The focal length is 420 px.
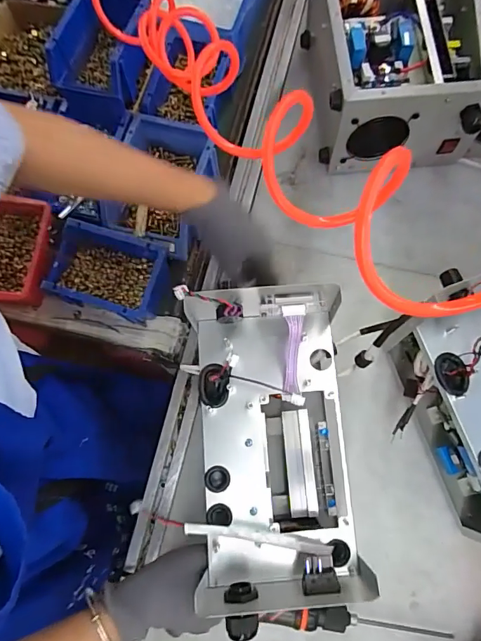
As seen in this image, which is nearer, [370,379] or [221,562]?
[221,562]

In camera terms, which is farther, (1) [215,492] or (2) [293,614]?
(2) [293,614]

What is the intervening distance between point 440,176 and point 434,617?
2.063 ft

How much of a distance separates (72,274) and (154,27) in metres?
0.315

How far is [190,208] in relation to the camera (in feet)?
1.457

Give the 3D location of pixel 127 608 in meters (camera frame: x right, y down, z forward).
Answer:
(-0.103, 0.269, 0.377)

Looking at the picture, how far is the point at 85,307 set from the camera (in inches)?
24.35

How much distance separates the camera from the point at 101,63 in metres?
0.673

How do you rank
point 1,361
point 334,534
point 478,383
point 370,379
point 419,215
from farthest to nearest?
point 419,215, point 370,379, point 478,383, point 334,534, point 1,361

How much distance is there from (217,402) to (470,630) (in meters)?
0.426

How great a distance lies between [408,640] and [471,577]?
0.111 metres

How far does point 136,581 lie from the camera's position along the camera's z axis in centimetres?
39.2

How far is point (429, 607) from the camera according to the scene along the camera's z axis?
49.5 cm

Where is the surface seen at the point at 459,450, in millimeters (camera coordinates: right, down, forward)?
(252, 152, 455)

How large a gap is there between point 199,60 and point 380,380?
435mm

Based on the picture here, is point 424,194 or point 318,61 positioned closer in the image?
point 424,194

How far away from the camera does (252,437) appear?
1.441ft

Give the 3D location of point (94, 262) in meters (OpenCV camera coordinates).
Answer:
(-0.200, -0.074, 0.610)

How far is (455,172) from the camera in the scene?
666 mm

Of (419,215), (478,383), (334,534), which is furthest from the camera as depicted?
(419,215)

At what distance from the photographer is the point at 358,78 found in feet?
1.948

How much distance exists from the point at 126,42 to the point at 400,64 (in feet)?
1.205

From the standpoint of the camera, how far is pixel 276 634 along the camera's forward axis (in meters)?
0.491
